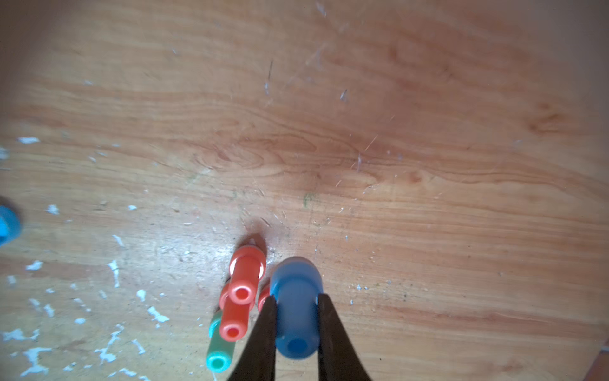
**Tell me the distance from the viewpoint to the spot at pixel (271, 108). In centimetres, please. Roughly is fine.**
14 cm

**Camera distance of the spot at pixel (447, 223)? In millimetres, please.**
177 mm

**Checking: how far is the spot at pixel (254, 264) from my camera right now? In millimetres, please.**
145 mm

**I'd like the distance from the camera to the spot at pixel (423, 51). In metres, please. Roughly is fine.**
0.14 m

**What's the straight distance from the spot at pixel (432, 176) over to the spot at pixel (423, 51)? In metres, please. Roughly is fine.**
0.08 m

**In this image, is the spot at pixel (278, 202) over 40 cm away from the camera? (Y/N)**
N

